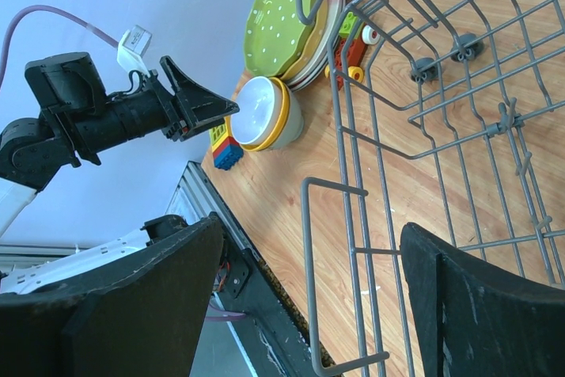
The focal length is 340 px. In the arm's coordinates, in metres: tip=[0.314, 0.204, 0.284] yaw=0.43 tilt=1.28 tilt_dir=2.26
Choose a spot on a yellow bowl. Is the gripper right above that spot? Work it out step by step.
Yellow bowl: pixel (263, 146)
Going straight down, the gripper lands at: (494, 261)
Offset right in the image ≈ -0.284 m
Offset up in the image ≈ 0.184 m
Image right, in the arm's axes = (cos(yaw), sin(yaw)) = (cos(0.43), sin(0.43)) = (0.909, 0.417)
Image up, in the arm's axes = (-sin(yaw), cos(yaw)) = (-0.417, 0.909)
Move = offset right × image right + offset up × image up = -0.284 × (0.909, 0.417) + 0.184 × (-0.417, 0.909) = (-0.335, 0.049) m
Goal = tip + move = (0.314, 0.204) + (-0.335, 0.049) = (-0.021, 0.253) m
Length of the move = √((-0.335)² + 0.049²) = 0.339 m
Lined up (within 0.02 m)? 0.339 ≥ 0.02, so no
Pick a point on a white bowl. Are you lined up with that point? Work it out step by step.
White bowl: pixel (260, 95)
Going straight down, the gripper lands at: (494, 261)
Offset right in the image ≈ -0.291 m
Offset up in the image ≈ 0.275 m
Image right, in the arm's axes = (cos(yaw), sin(yaw)) = (cos(0.43), sin(0.43)) = (0.909, 0.417)
Image up, in the arm's axes = (-sin(yaw), cos(yaw)) = (-0.417, 0.909)
Move = offset right × image right + offset up × image up = -0.291 × (0.909, 0.417) + 0.275 × (-0.417, 0.909) = (-0.379, 0.129) m
Goal = tip + move = (0.314, 0.204) + (-0.379, 0.129) = (-0.065, 0.333) m
Length of the move = √((-0.379)² + 0.129²) = 0.400 m
Lined up (within 0.02 m)? 0.400 ≥ 0.02, so no
